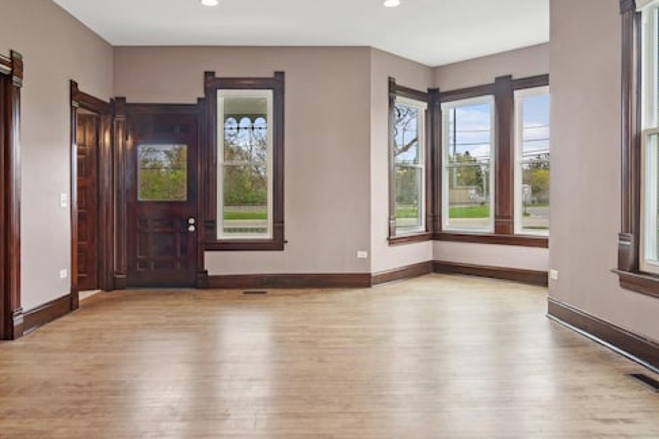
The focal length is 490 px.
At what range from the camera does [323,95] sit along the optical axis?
642 cm

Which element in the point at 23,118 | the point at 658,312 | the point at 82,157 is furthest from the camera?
the point at 82,157

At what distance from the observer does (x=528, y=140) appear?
672 cm

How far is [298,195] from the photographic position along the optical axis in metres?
6.45

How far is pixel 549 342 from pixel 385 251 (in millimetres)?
2944

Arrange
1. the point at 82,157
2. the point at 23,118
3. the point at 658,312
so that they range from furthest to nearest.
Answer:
the point at 82,157
the point at 23,118
the point at 658,312

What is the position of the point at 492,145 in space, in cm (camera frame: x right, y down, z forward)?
(237, -108, 704)

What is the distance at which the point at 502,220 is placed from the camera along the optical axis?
6.94 meters

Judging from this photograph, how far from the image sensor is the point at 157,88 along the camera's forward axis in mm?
6424

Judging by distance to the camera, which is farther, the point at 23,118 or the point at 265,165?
the point at 265,165

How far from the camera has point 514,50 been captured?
6705 millimetres

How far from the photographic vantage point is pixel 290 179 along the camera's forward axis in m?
6.44

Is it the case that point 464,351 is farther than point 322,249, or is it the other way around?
point 322,249

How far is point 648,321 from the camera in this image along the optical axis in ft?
11.5

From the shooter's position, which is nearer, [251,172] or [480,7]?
[480,7]

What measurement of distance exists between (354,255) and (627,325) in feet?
11.2

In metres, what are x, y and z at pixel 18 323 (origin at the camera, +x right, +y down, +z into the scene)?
(-2.71, 0.90, 4.32)

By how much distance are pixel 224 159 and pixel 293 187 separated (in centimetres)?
101

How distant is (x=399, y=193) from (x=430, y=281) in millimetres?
1337

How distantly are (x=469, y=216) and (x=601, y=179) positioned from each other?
333 cm

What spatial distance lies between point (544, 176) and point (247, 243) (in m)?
4.09

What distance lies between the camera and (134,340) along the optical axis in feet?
13.8

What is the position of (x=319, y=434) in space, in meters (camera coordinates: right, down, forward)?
(-0.05, 1.10, 2.56)
